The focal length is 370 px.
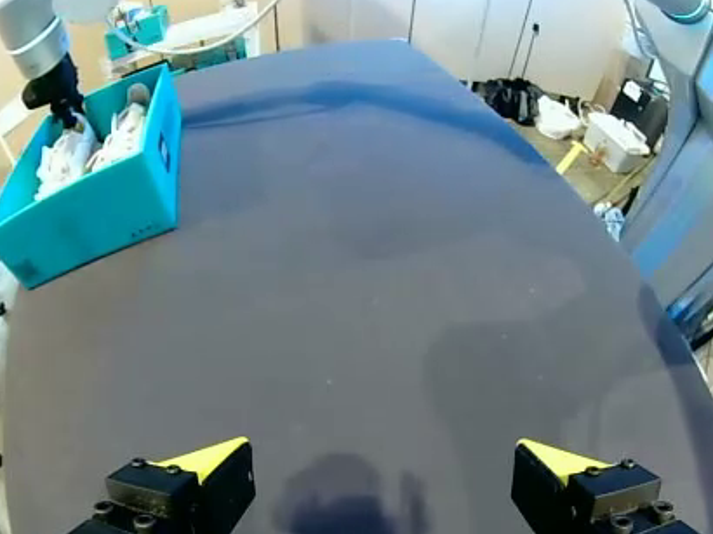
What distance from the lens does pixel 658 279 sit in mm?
657

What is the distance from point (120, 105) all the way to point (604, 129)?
2481 mm

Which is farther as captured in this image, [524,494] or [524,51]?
[524,51]

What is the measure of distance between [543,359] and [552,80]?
273.5 cm

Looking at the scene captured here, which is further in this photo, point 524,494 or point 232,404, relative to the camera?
point 232,404

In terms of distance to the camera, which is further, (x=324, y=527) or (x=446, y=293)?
(x=446, y=293)

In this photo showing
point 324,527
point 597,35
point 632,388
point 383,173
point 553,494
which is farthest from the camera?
point 597,35

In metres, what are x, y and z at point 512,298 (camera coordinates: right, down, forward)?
(0.190, 0.036, 0.420)

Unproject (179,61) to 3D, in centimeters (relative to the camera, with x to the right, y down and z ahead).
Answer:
(-97.8, -114.4, 162.5)

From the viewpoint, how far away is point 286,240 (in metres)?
0.471

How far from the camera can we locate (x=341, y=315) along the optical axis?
404 mm

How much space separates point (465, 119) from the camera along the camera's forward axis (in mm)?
679

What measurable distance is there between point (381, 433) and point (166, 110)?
23.71 inches

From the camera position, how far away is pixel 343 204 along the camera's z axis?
20.16 inches

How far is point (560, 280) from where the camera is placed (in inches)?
17.25

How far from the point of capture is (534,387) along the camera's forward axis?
0.350 m

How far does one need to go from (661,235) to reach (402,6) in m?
1.961

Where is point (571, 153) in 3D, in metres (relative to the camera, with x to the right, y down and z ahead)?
(1.363, -0.773, 2.015)

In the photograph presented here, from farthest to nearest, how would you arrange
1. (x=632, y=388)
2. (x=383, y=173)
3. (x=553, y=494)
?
(x=383, y=173), (x=632, y=388), (x=553, y=494)

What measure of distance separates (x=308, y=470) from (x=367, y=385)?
0.104 m

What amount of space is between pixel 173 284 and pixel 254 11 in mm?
1823

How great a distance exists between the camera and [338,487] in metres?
0.292

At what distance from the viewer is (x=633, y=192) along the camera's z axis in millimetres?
1092
